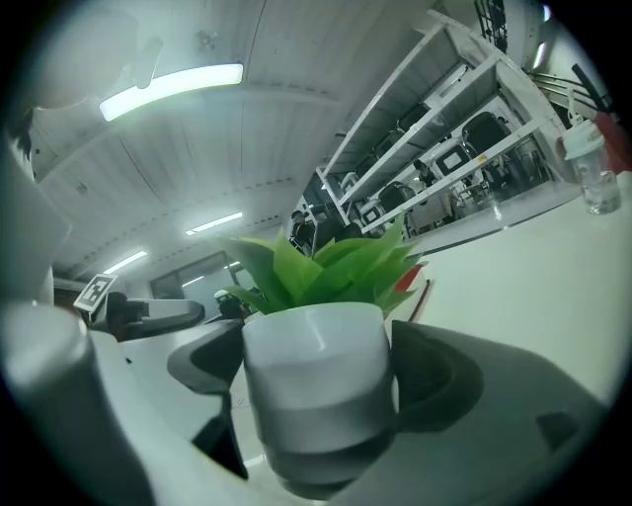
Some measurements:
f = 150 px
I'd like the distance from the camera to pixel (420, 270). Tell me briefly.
Close to 0.27 m.

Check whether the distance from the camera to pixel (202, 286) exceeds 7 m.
No.

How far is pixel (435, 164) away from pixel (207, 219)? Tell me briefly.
About 3.91 m apart.

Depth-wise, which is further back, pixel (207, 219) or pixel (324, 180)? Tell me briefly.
Pixel (207, 219) is further away.

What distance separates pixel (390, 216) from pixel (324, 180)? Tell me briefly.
0.96 m

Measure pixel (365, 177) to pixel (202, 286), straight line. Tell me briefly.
Straight line: 4.77 m.

